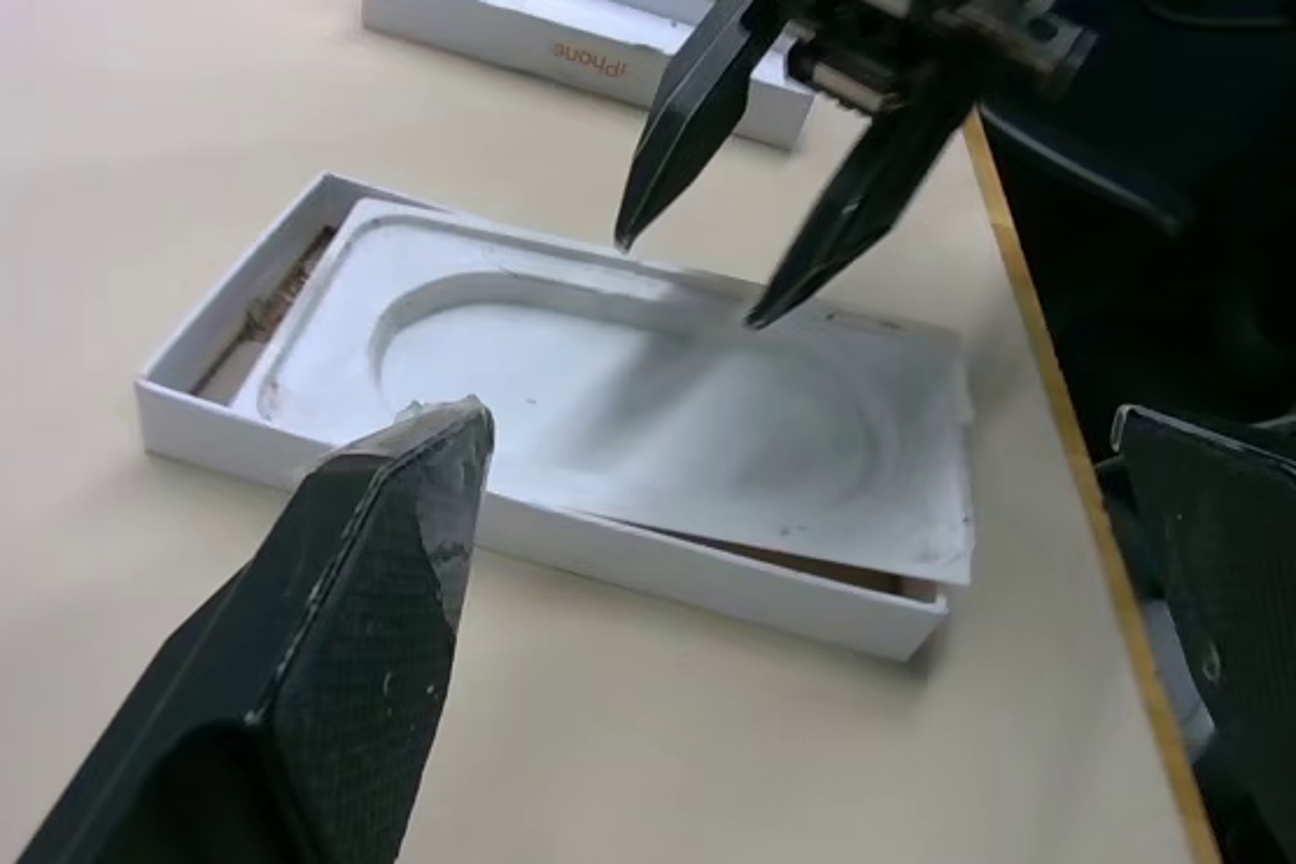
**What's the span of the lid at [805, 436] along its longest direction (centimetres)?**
16.5

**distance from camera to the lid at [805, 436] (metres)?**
0.235

